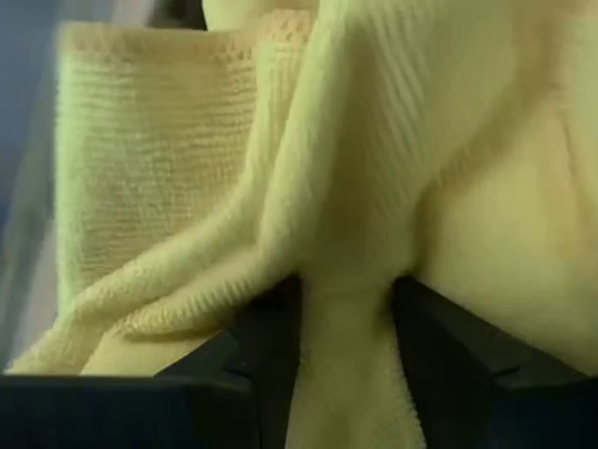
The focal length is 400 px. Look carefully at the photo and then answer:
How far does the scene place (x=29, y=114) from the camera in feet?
0.601

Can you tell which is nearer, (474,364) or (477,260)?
(474,364)

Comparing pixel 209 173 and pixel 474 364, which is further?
pixel 209 173

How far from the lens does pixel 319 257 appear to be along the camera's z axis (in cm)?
9.0

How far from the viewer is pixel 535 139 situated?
9.0cm

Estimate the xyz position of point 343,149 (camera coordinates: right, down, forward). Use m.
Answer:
(0.009, -0.015, 0.081)

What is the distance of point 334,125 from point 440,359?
0.049m

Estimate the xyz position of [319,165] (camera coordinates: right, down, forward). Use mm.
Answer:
(4, -11, 79)

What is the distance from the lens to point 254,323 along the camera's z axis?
0.248 feet

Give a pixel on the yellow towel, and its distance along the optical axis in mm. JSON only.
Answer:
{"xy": [343, 349], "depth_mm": 99}

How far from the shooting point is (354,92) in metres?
0.077

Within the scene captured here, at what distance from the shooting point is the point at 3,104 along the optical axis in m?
0.184

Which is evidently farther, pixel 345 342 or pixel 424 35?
pixel 345 342

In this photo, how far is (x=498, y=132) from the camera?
0.299 feet

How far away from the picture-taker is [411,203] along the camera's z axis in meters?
0.091

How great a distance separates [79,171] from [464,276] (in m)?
0.091
